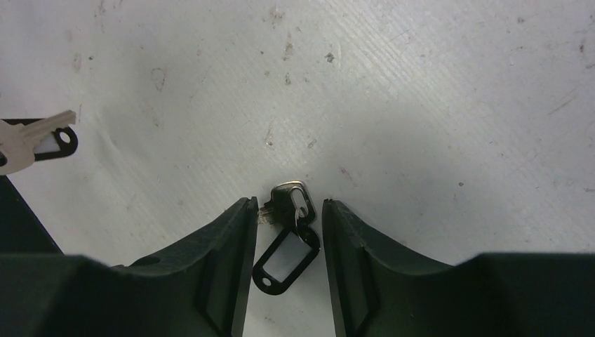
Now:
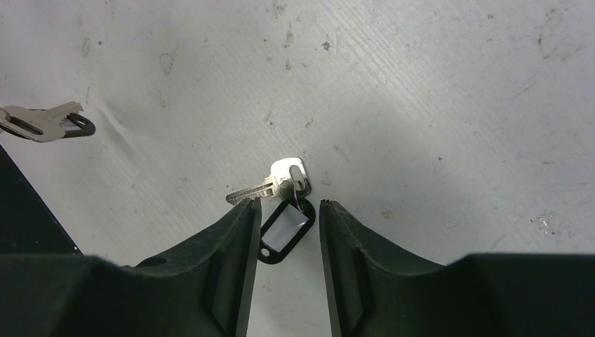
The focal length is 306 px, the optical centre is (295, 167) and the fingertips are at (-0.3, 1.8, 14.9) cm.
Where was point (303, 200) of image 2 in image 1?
[307, 228]
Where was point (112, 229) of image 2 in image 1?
[109, 253]
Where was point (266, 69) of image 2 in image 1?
[264, 84]
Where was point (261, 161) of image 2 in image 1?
[260, 184]
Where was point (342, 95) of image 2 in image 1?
[348, 112]
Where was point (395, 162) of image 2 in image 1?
[409, 187]
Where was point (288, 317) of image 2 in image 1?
out of view
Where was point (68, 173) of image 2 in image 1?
[63, 194]
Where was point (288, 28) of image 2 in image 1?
[287, 39]
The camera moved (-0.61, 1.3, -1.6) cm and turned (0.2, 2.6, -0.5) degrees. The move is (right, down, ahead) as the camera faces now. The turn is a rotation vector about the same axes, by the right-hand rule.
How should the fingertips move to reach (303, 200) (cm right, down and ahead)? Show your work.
Same point in image 1: (307, 228)
Lens distortion: small
Without the rotation = (307, 228) rotated by (-0.2, -2.6, 0.5) degrees = (293, 229)
Shift in y = 229 - 200 = 29 px
Pixels from centre = 229 - 167 = 62 px
Depth = (focal length * move down - pixels from centre * move ahead) / shift = (306 * 1.3 - 62 * (-1.6)) / 29 = (397.8 - (-99.2)) / 29 = 497 / 29 = 17.1 cm
Right of the camera = (x - centre x) * depth / focal length = (303 - 295) * 17.1 / 306 = 0.4 cm
Down from the camera = (y - centre y) * depth / focal length = (200 - 167) * 17.1 / 306 = 1.8 cm
Offset = (right, down, depth) - fingertips = (0.4, 1.8, 17.1) - (-0.3, 1.8, 14.9) = (0.7, 0.0, 2.2) cm
Between the fingers? maybe
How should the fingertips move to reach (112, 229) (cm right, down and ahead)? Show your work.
Same point in image 1: (109, 253)
Lens distortion: small
Without the rotation = (109, 253) rotated by (-0.2, -2.6, 0.5) degrees = (88, 255)
Shift in y = 255 - 229 = 26 px
Pixels from centre = 255 - 167 = 88 px
Depth = (focal length * move down - pixels from centre * move ahead) / shift = (306 * 1.3 - 88 * (-1.6)) / 26 = (397.8 - (-140.8)) / 26 = 538.6 / 26 = 20.7 cm
Right of the camera = (x - centre x) * depth / focal length = (112 - 295) * 20.7 / 306 = -12.4 cm
Down from the camera = (y - centre y) * depth / focal length = (229 - 167) * 20.7 / 306 = 4.2 cm
Offset = (right, down, depth) - fingertips = (-12.4, 4.2, 20.7) - (-0.3, 1.8, 14.9) = (-12.1, 2.4, 5.8) cm
Between the fingers? no
